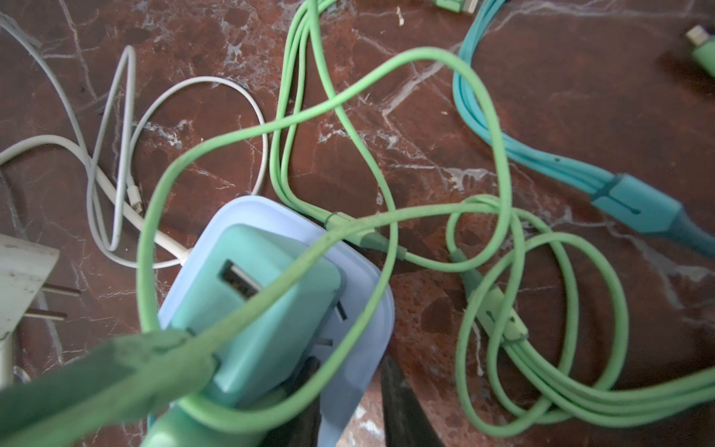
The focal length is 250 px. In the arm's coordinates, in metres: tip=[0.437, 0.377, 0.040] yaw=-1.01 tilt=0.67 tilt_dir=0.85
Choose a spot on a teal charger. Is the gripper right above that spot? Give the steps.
Teal charger: at (251, 255)
Where the gripper would land: (346, 368)
Gap right in the image ≈ -0.013 m
Gap up in the image ≈ 0.038 m
Image right, in the arm's axes = (cos(yaw), sin(yaw)) = (cos(-1.01), sin(-1.01)) = (0.532, -0.847)
Image up, in the arm's axes = (-sin(yaw), cos(yaw)) = (0.847, 0.532)
Move = gap right × image right + gap up × image up = -0.013 × (0.532, -0.847) + 0.038 × (0.847, 0.532) = (0.025, 0.031) m
New position = tip + move = (0.437, 0.377) + (0.025, 0.031) = (0.462, 0.408) m
Distance to move = √(0.025² + 0.031²) = 0.040 m
Lined up (within 0.02 m)? 0.040 ≥ 0.02, so no
